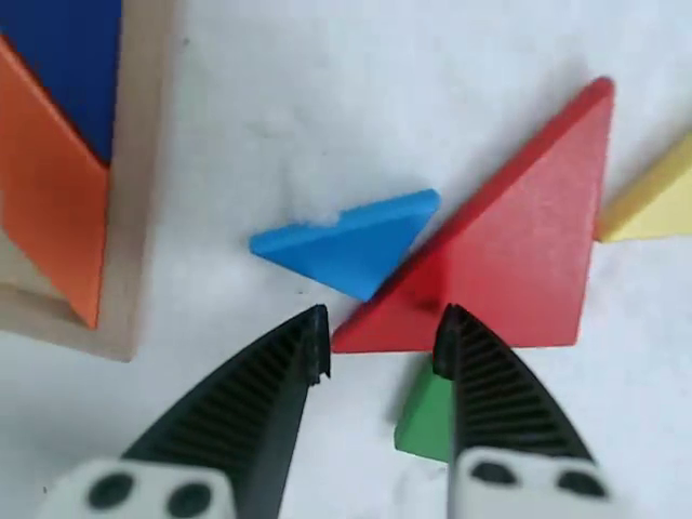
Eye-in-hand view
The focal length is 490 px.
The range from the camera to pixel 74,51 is 10.2 centimetres.
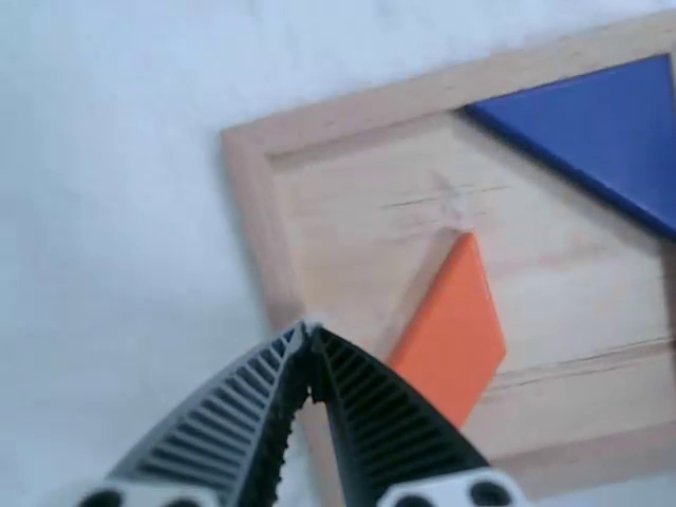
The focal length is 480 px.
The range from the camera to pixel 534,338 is 13.4 centimetres.
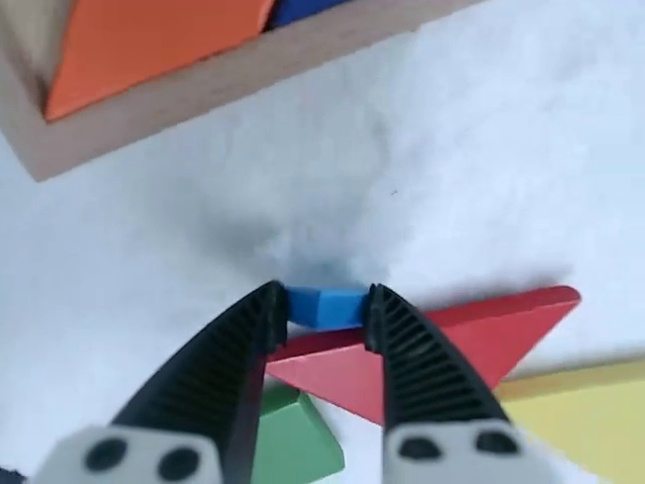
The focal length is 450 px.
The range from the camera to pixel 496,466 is 7.0 centimetres.
